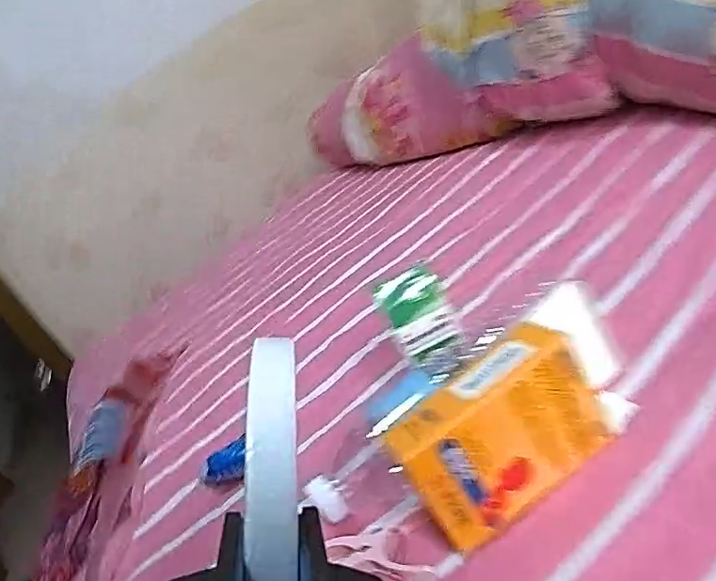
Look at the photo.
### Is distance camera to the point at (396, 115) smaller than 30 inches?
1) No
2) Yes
1)

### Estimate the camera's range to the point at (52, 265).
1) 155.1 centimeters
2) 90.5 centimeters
1)

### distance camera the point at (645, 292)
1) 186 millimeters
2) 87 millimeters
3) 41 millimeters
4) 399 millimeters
4)

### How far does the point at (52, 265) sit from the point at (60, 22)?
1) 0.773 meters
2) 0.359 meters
1)

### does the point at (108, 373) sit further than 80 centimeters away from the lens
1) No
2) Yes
2)

